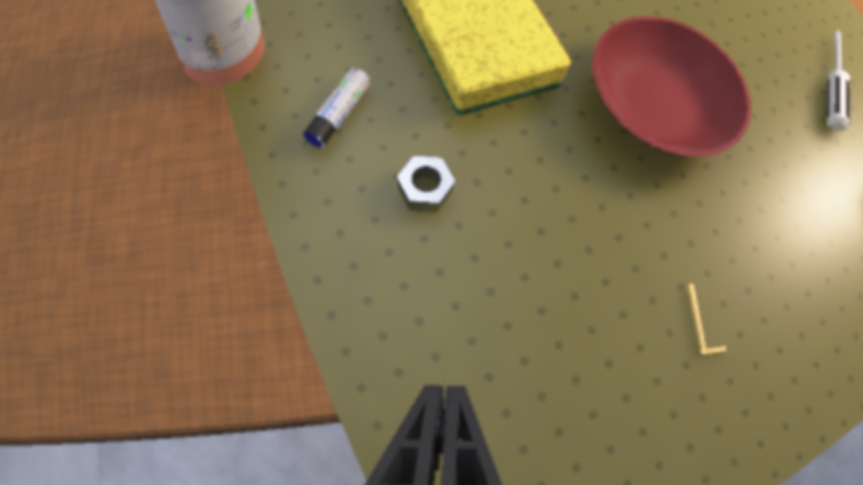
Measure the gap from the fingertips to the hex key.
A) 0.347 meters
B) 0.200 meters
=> B)
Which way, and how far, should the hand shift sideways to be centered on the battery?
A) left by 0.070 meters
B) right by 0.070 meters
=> A)
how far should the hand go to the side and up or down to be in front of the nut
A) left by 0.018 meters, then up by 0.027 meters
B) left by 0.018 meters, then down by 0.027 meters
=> A)
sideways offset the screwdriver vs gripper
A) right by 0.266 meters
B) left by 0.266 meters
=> A)
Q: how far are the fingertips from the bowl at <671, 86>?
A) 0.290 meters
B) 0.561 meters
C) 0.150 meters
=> A)
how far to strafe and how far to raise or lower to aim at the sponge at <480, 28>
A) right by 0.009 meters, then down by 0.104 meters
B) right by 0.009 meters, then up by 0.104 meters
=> B)
